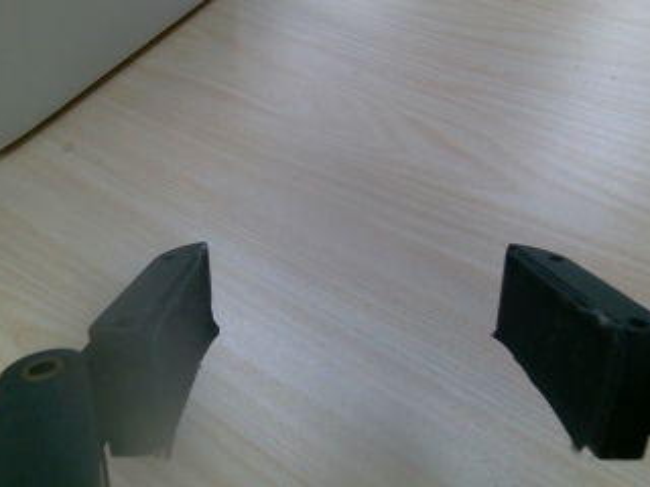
sensor-to-pixel column 323, row 161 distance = 22.2 cm
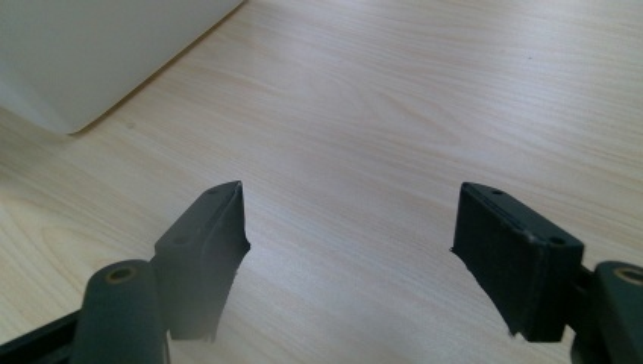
sensor-to-pixel column 543, row 56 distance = 25.9 cm
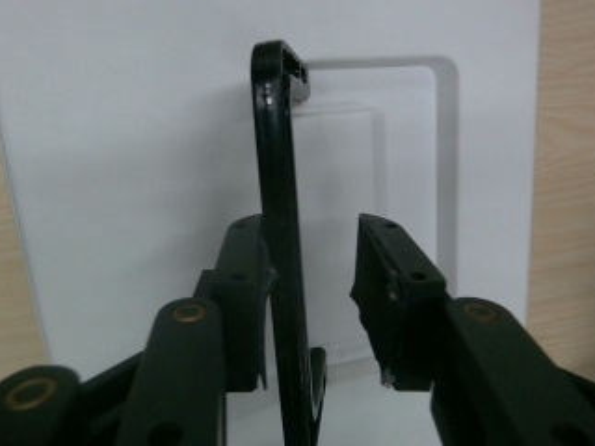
sensor-to-pixel column 555, row 322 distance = 37.4 cm
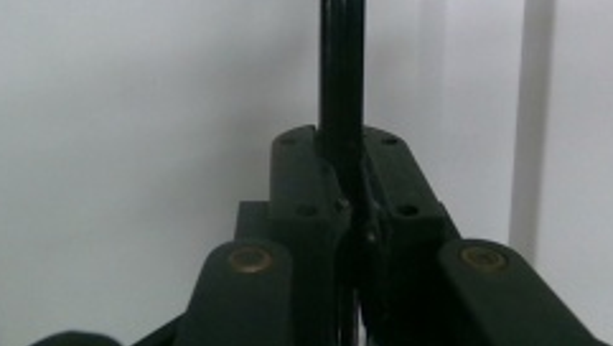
sensor-to-pixel column 454, row 270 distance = 7.4 cm
